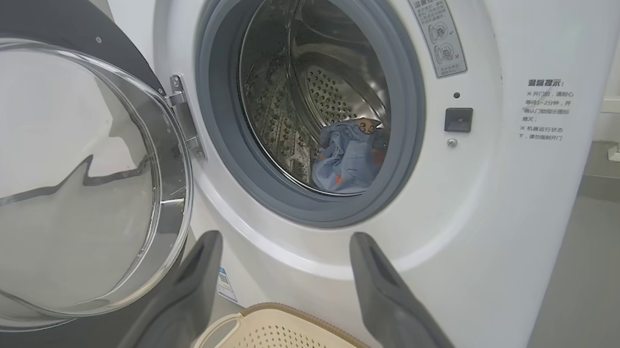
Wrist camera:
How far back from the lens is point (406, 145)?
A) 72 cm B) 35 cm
B) 35 cm
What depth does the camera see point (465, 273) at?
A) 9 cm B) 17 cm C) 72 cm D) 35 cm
D) 35 cm
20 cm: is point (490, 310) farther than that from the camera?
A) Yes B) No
A) Yes
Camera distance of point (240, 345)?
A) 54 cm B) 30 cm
A) 54 cm
